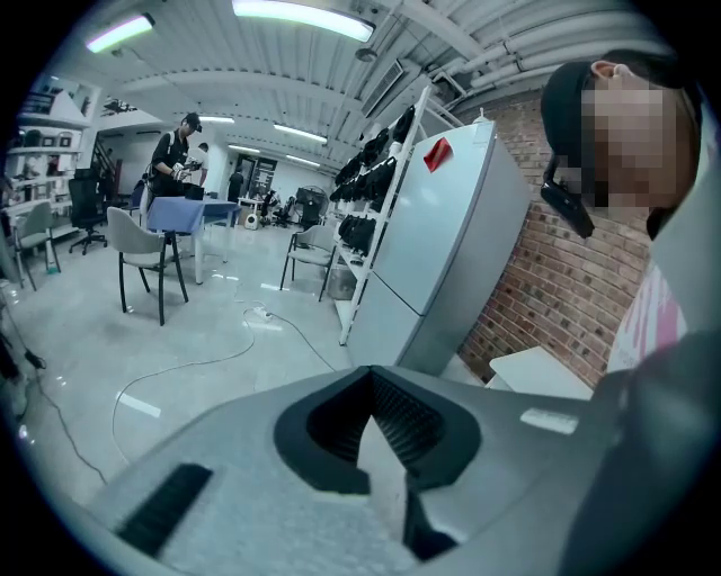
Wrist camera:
Input: please estimate depth for the spot at (309,129)
A. 5.14 meters
B. 8.41 meters
C. 3.14 meters
Output: C. 3.14 meters
Input: Of the spot at (347,135) and the spot at (314,287), which has the smaller depth?
A. the spot at (314,287)
B. the spot at (347,135)
Output: A. the spot at (314,287)
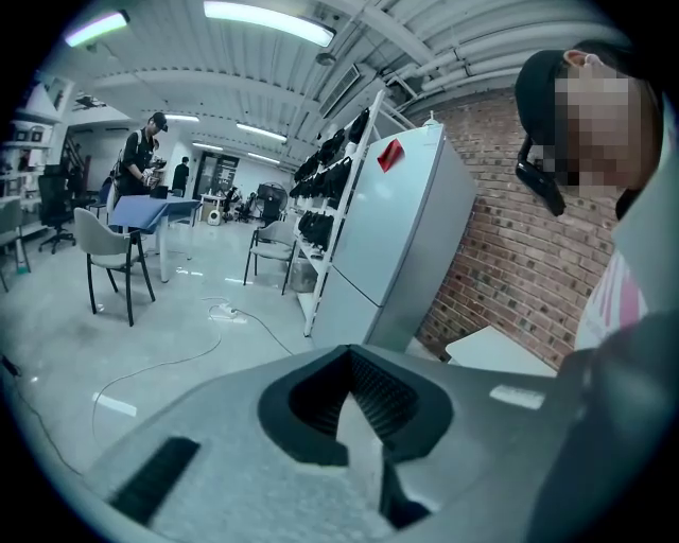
Input: please estimate depth for the spot at (216,188)
A. 6.73 meters
B. 11.73 meters
C. 3.86 meters
Output: C. 3.86 meters
Input: Of the spot at (222,279) and the spot at (282,343), which has the smaller depth?
A. the spot at (222,279)
B. the spot at (282,343)
Output: B. the spot at (282,343)
